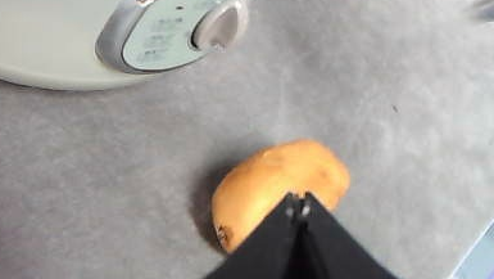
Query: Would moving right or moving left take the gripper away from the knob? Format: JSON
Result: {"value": "right"}
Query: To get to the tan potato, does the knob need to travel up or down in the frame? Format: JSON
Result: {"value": "down"}
